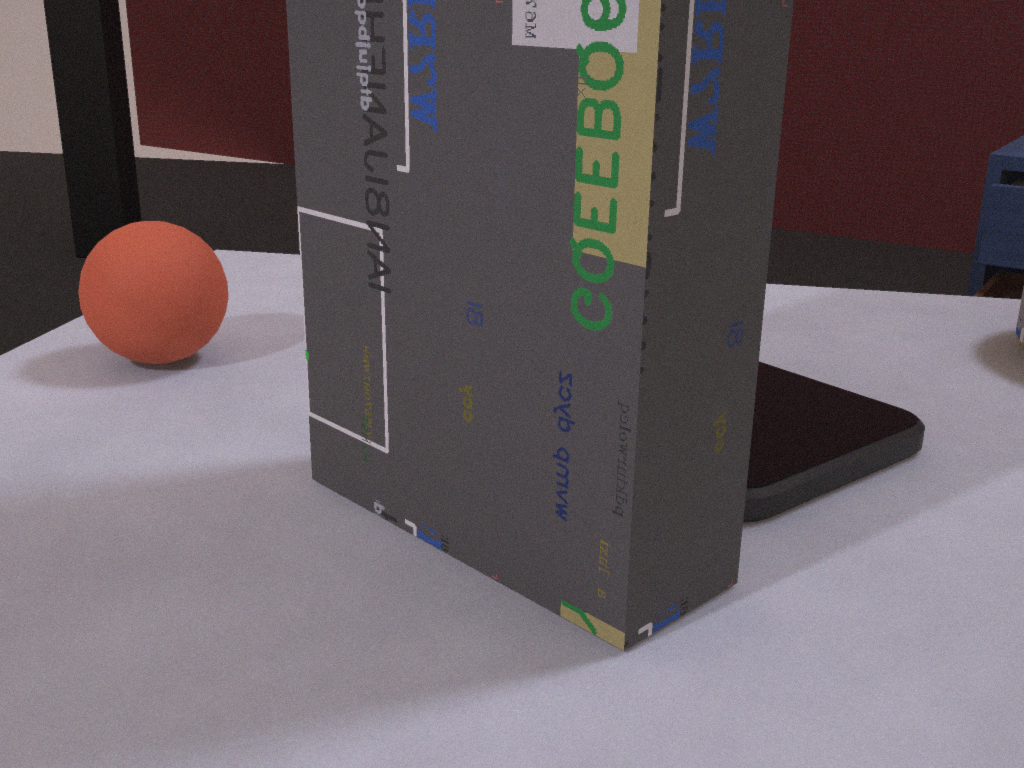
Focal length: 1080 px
From the lens, the ball @ (153,292) is about 30.6cm away.
The point at (794,423) appears at a camera distance of 27.0cm.
The point at (520,630) has a depth from the camera of 19.6cm.
Of the point at (599,384) and the point at (368,303), the one sitting further away is the point at (368,303).
The depth gap between the point at (664,663) and the farther point at (291,44) is 3.2cm.
The estimated depth of the point at (338,296) from the camera is 22.8cm.
Between the ball @ (153,292) and the point at (291,44), the distance is 11.2cm.
